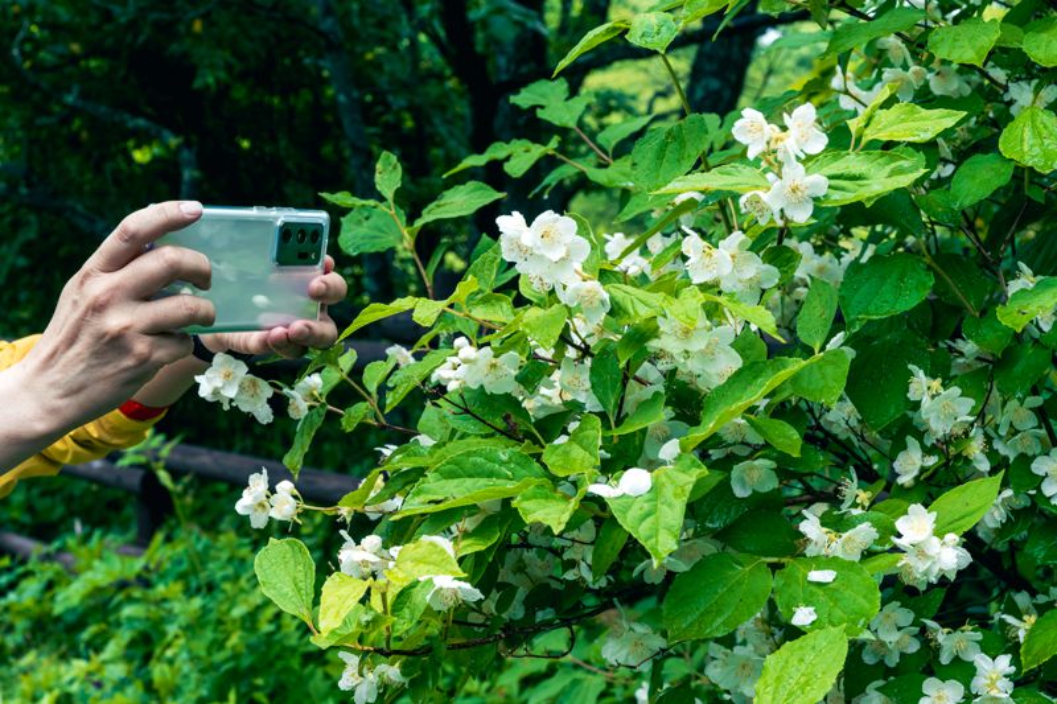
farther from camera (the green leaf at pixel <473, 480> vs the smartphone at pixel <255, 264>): the smartphone
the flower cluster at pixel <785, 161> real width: 5.3 cm
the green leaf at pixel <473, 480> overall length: 9.2 cm
